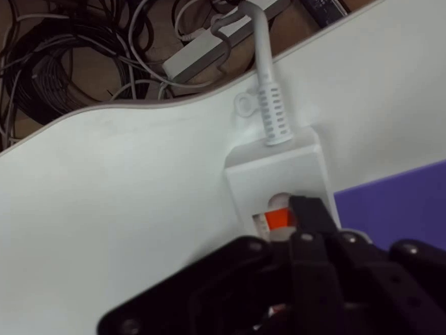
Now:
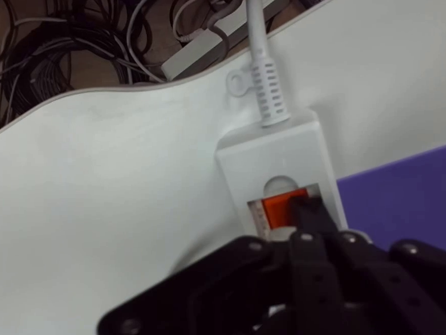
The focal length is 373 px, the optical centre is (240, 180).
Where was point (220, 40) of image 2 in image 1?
[221, 41]
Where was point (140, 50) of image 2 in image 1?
[142, 48]
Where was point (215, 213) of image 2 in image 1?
[221, 222]
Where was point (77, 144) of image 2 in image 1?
[92, 155]
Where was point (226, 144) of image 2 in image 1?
[234, 162]
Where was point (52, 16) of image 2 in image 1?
[54, 12]
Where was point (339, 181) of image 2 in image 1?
[336, 195]
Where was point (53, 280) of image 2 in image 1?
[66, 281]
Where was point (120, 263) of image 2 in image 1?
[130, 266]
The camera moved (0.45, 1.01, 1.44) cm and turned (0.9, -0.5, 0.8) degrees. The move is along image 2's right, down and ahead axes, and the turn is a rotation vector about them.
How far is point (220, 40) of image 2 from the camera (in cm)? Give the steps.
Match in image 1: (221, 41)
Lens distortion: small
Corrected for the turn = (221, 41) rotated by (-0.9, 0.5, -0.8) degrees = (222, 48)
Shift in y = 48 − 40 = 8 px, too small to triangulate
Depth ≈ 78.5 cm
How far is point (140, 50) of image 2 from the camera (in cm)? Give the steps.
Match in image 1: (142, 48)
Lens distortion: small
Corrected for the turn = (142, 48) rotated by (-0.9, 0.5, -0.8) degrees = (144, 56)
Shift in y = 56 − 50 = 6 px, too small to triangulate
Depth ≈ 85.5 cm
